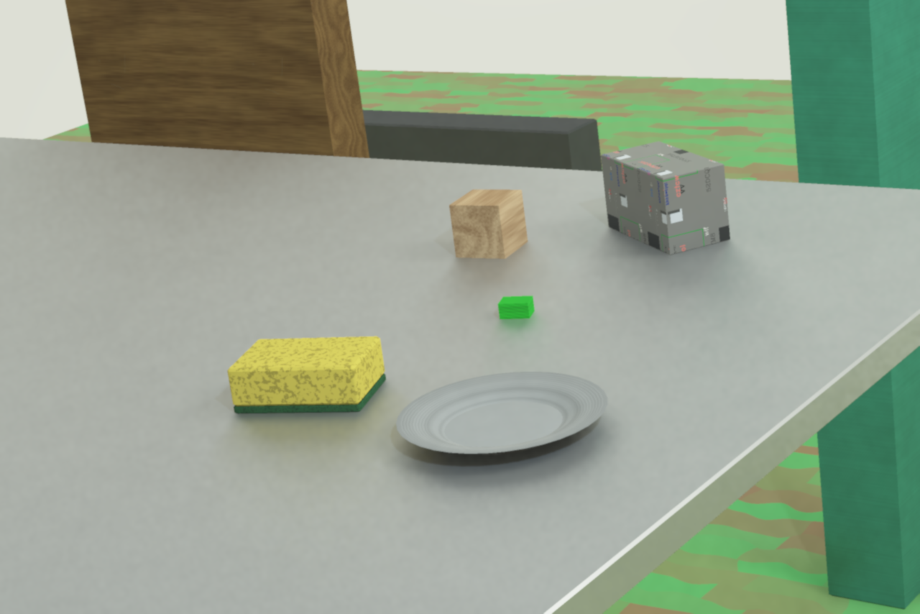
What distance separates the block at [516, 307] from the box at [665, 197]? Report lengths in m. Approximately 0.20 metres.
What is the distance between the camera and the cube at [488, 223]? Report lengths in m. Approximately 1.85 metres.
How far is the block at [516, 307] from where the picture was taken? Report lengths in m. Approximately 1.68 metres.
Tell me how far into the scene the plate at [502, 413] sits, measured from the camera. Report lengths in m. Approximately 1.47 metres.
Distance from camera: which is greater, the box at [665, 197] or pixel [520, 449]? The box at [665, 197].
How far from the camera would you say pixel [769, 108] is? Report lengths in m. Approximately 6.23 metres.
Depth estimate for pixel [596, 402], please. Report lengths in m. Approximately 1.44 metres.
